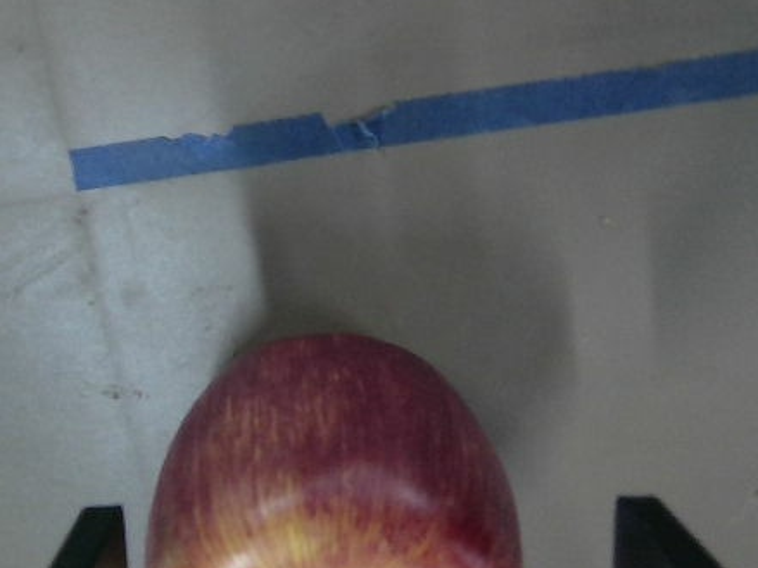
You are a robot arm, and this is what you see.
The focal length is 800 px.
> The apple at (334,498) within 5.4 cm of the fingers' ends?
yes
